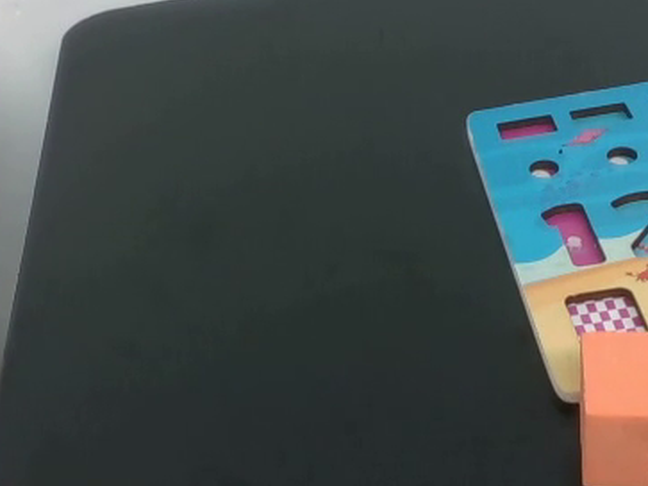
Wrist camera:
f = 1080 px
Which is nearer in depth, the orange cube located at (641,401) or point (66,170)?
orange cube located at (641,401)
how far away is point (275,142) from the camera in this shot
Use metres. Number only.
0.503
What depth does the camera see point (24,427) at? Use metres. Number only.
0.378
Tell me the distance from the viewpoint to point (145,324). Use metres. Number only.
0.413
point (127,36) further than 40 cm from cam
yes
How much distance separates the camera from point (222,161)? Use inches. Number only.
19.5
